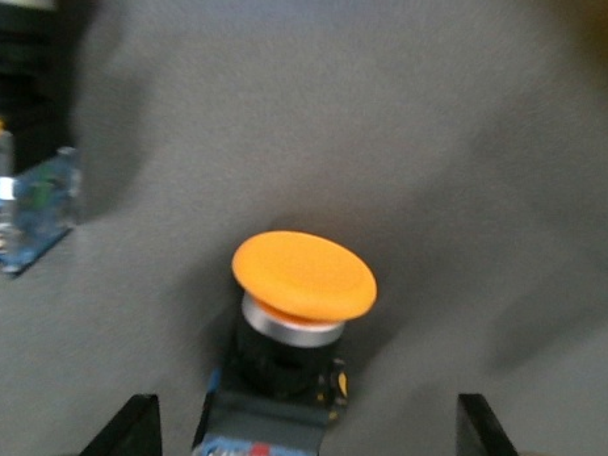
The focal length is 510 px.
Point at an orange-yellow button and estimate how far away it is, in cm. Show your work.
Location: (297, 273)
Edge pixels: (233, 263), (376, 291)
Size in the image = √((376 - 233)² + (291 - 263)²) = 146 px
Physical size ≈ 4.1 cm
Distance = focal length · physical size / size in the image = 510 · 4.1 / 146 = 14.3 cm
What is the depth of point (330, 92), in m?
0.139
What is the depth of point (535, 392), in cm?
17.9
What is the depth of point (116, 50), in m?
0.131
